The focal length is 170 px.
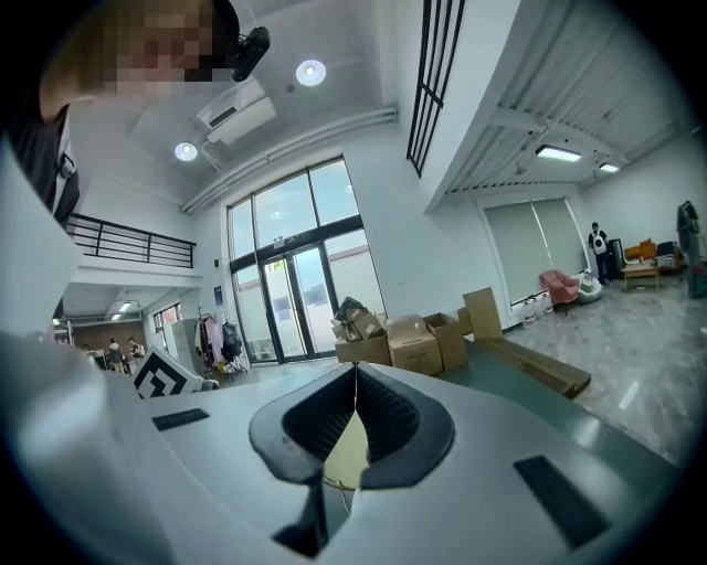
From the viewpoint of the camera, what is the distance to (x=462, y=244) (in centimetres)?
269.8

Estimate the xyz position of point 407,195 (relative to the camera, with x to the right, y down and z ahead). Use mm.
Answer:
(977, -1632, 2896)

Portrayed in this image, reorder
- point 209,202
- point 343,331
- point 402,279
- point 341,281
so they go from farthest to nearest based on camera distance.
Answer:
point 209,202, point 341,281, point 402,279, point 343,331

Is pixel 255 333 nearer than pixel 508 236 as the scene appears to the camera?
No

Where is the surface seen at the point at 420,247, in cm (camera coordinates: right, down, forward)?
(114.8, -60.3, 282.2)

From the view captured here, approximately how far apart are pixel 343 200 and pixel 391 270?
1.82 m

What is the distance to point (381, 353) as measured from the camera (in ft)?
7.42

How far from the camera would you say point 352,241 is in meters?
3.24

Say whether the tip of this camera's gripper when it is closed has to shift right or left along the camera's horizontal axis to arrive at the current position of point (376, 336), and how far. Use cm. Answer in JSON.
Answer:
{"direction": "right", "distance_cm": 30.5}

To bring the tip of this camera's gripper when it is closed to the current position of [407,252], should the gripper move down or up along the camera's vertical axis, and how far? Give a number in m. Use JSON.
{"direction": "up", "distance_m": 0.578}

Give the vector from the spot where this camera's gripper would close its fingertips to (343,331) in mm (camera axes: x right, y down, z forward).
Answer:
(-185, 714, 2391)

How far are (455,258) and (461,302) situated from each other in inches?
31.15

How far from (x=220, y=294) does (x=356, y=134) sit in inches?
193.02

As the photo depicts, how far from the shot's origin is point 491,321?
2434mm

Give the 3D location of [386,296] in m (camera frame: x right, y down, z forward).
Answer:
(0.538, 0.258, 2.907)

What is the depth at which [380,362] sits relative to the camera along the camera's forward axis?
7.403ft

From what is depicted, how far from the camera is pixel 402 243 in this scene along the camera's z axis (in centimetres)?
288.3

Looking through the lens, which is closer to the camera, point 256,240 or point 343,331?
point 343,331

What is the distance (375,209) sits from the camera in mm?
3012

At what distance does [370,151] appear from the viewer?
3074mm

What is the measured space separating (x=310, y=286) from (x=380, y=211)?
2025 millimetres

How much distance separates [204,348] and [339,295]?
10.401 feet

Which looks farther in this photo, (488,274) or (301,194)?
(301,194)

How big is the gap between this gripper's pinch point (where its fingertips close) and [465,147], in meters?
2.13

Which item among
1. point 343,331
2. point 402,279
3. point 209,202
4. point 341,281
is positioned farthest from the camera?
point 209,202

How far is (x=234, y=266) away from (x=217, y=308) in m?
1.13

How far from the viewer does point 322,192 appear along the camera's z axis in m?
3.39
